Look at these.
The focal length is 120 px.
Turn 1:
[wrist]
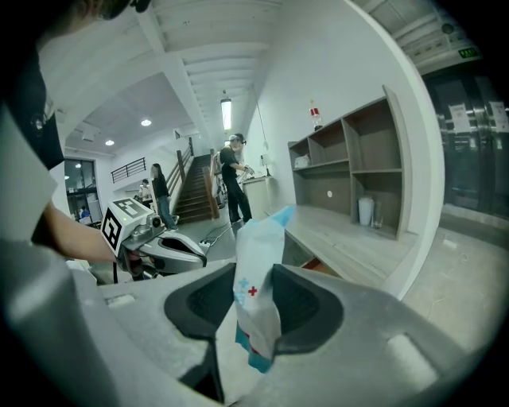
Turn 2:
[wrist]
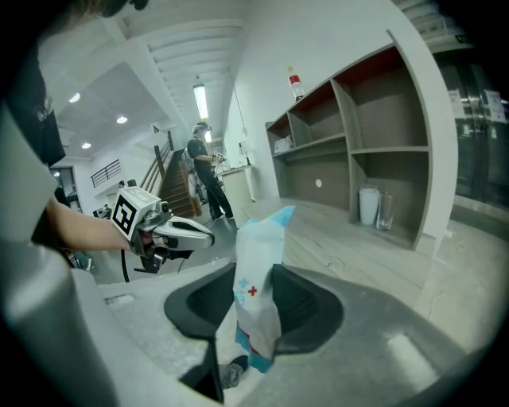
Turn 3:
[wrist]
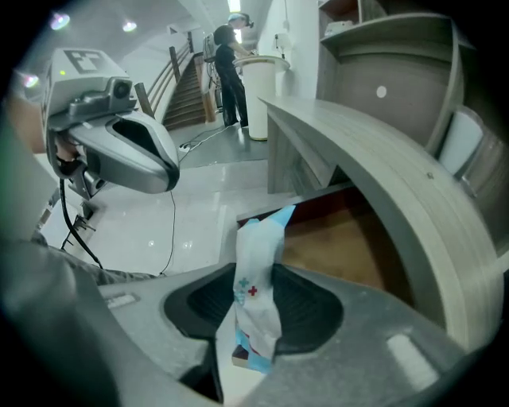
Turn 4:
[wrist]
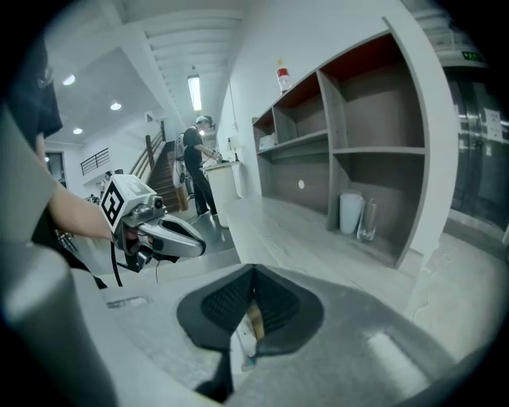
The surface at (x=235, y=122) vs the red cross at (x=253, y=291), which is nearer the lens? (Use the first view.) The red cross at (x=253, y=291)
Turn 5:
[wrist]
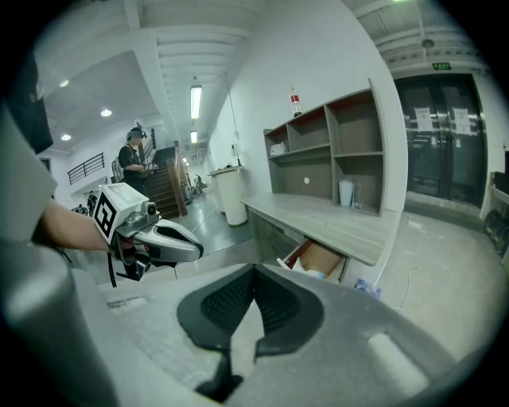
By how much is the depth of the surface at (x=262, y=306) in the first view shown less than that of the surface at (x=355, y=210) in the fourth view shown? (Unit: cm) 24.0 centimetres
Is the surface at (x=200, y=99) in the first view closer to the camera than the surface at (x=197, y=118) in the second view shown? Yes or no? Yes
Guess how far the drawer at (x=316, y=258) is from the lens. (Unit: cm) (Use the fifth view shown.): Approx. 46.1 centimetres
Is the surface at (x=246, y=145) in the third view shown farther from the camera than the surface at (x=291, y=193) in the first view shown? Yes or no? No
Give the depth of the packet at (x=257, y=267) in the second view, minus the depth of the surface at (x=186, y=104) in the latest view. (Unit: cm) -206.3 centimetres
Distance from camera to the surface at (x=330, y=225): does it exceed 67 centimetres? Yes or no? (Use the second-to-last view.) No
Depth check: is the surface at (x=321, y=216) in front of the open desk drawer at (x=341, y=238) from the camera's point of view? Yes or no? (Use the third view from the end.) No
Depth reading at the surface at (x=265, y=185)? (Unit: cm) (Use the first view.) Approx. 163.6 centimetres
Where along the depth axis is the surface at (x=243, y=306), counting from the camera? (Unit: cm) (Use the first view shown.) Approx. 8.7 centimetres
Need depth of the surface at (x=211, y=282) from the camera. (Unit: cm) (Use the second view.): Approx. 6.5 centimetres
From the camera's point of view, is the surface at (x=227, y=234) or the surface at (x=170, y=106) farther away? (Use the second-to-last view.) The surface at (x=170, y=106)
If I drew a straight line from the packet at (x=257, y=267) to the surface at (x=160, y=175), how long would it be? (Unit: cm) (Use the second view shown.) Approx. 497.2 centimetres
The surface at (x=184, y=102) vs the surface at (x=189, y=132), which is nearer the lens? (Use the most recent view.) The surface at (x=184, y=102)
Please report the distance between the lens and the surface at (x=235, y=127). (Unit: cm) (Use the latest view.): Approx. 186.6 centimetres
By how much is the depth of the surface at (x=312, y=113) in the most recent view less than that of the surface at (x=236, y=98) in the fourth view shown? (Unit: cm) 81.7 centimetres
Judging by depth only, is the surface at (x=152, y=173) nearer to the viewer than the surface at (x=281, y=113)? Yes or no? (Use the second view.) No
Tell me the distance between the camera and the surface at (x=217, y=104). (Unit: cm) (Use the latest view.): Approx. 236.9 centimetres
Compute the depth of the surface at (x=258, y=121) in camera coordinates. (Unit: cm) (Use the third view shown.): Approx. 103.9 centimetres
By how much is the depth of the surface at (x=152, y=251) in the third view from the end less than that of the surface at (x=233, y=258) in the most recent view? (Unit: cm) 49.8 centimetres
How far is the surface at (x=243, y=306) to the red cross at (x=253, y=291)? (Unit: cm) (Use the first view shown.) Approx. 2.0 centimetres
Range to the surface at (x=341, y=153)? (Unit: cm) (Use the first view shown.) Approx. 65.0 centimetres
